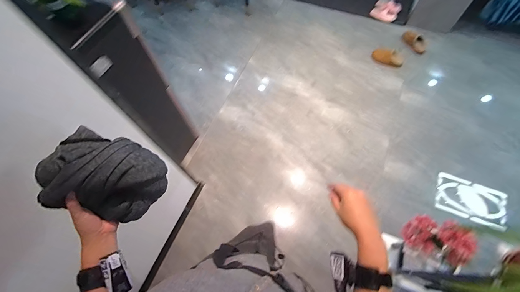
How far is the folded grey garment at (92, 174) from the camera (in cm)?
41.5
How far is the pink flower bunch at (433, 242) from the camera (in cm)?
99.1
